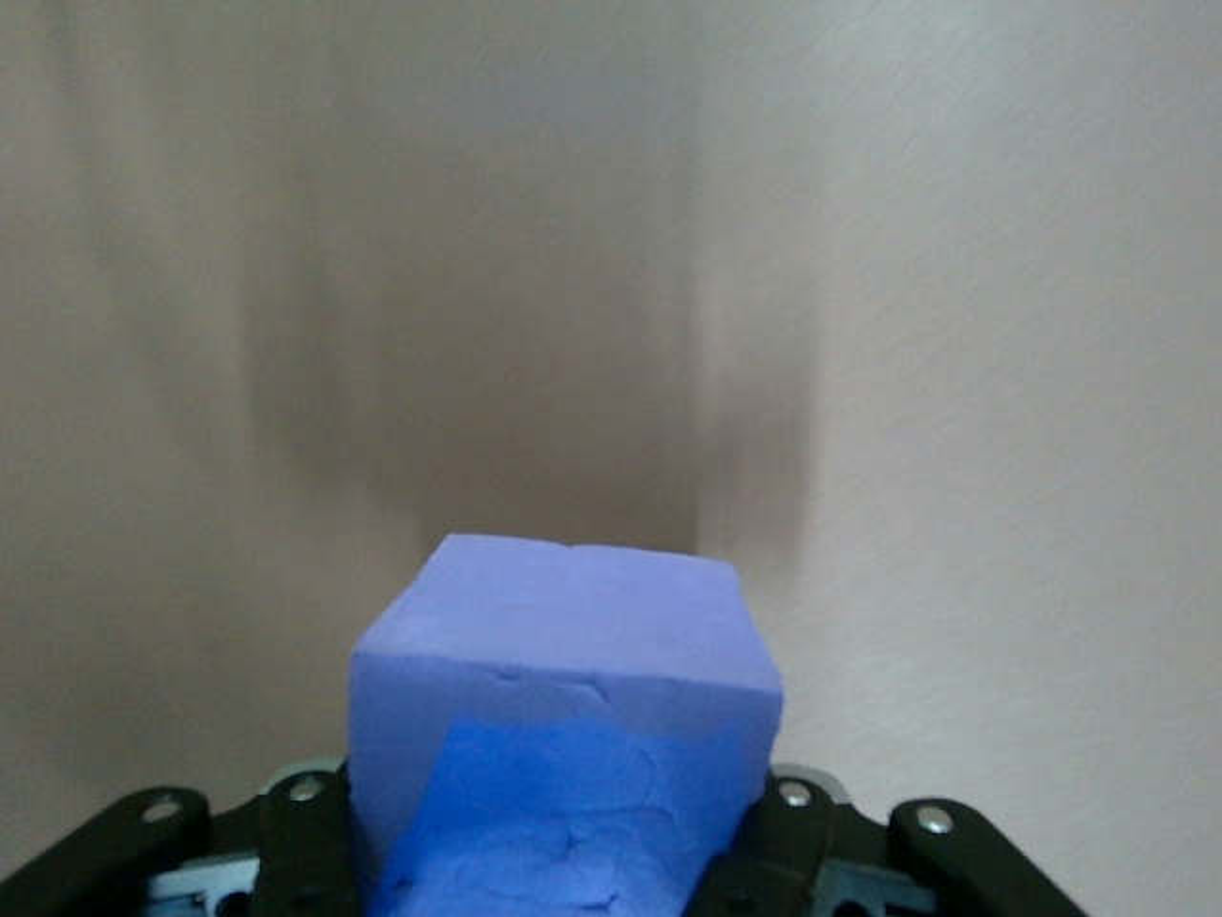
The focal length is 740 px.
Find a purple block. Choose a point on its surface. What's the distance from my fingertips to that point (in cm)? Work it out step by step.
Where the fingertips would meet: at (570, 746), depth ≈ 16.4 cm
Purple block: at (566, 711), depth ≈ 10.4 cm
Forward = object depth - fingertip depth = 10.4 - 16.4 = -6.0 cm
Right of the fingertips ≈ 0.3 cm
Down from the fingertips ≈ -2.8 cm
Total distance = √(forward² + right² + down²) = √((-6.0)² + 0.3² + (-2.8)²) = 6.6 cm
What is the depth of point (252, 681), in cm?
21.4
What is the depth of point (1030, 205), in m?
0.166
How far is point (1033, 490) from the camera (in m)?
0.175
